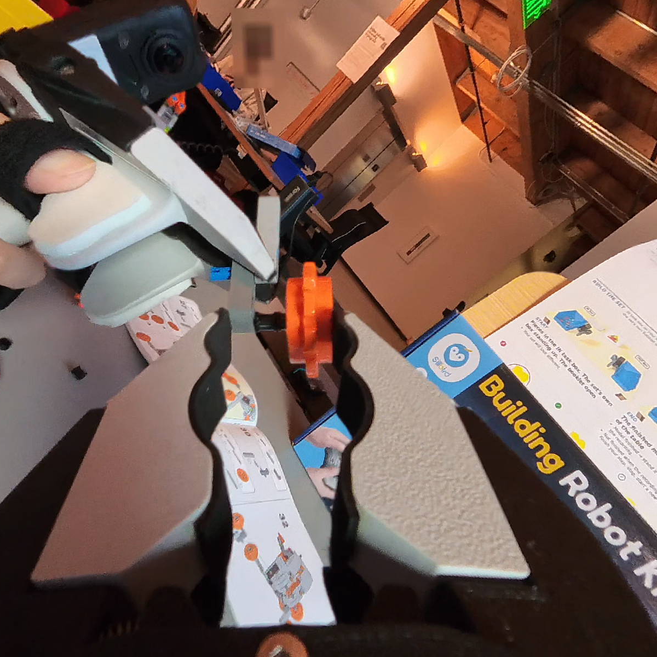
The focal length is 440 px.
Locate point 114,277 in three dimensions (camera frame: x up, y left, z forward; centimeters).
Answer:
(2.0, 8.8, 17.4)

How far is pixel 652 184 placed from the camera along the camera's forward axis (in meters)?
5.16

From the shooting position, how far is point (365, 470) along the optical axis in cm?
7.9

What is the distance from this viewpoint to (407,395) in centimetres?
9.8

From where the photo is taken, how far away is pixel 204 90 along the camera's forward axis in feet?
8.35

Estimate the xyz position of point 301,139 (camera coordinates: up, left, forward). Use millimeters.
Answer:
(1500, 240, 3641)

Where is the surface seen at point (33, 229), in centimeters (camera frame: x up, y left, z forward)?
(3.3, 10.0, 14.2)

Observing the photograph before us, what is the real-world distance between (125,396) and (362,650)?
0.07 m

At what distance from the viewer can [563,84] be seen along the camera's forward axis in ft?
16.89

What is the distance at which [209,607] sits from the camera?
24.9 centimetres

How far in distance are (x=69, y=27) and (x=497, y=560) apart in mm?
267

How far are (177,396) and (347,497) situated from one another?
0.04 m

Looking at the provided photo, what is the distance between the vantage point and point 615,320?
0.52 meters

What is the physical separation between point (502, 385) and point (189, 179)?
0.33 m

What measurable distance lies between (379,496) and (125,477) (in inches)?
1.74

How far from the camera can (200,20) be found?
426.4 centimetres

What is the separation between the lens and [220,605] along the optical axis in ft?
0.84
